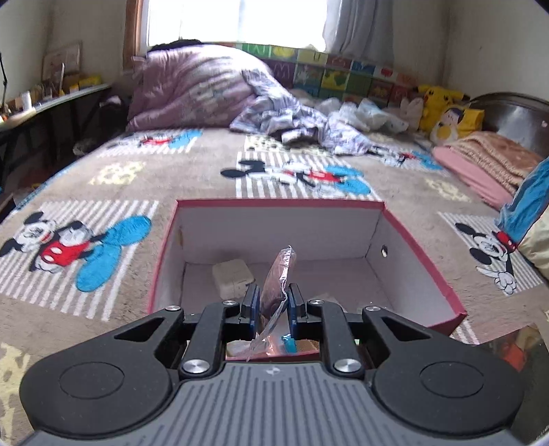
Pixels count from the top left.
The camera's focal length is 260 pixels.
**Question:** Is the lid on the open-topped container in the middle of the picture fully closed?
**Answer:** No, the container is open and you can see inside it.

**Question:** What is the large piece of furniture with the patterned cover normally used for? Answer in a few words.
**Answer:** Sleeping or resting on

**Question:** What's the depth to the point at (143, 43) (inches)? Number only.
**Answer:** 47

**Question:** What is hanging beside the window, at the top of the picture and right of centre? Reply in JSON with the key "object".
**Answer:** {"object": "curtain"}

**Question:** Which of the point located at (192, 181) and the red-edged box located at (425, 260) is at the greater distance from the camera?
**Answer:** point located at (192, 181)

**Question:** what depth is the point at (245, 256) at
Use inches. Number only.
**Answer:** 14

